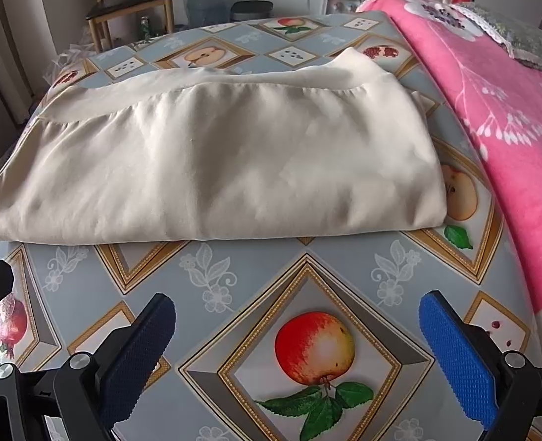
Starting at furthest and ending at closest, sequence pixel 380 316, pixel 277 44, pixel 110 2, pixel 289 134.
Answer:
pixel 110 2, pixel 277 44, pixel 289 134, pixel 380 316

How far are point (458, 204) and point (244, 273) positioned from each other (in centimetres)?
20.7

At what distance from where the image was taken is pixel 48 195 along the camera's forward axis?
24.1cm

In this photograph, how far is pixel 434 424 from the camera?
157 mm

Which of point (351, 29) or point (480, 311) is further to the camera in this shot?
point (351, 29)

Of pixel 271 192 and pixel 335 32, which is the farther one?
pixel 335 32

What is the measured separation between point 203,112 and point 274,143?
0.07 metres

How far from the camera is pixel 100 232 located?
0.22m

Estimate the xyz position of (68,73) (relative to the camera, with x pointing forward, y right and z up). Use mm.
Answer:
(456, -414, 286)

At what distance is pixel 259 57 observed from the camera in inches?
17.08

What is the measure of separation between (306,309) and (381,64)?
38.0 centimetres

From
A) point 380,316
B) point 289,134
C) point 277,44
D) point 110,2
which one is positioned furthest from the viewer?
point 110,2

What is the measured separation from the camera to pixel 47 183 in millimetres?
251

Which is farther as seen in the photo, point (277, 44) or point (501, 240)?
point (277, 44)

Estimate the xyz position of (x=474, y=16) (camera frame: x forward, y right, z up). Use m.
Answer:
(0.533, 0.528, 0.546)

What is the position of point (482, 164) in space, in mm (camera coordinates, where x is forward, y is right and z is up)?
(308, 263, 69)

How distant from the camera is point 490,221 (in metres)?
0.24

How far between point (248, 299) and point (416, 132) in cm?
22.2

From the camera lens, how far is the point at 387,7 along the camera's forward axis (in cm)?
56.3

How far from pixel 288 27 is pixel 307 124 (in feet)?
1.18

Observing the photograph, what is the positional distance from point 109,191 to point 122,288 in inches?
3.25

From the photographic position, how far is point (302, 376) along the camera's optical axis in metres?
0.19

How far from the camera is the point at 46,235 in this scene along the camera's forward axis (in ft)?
0.74
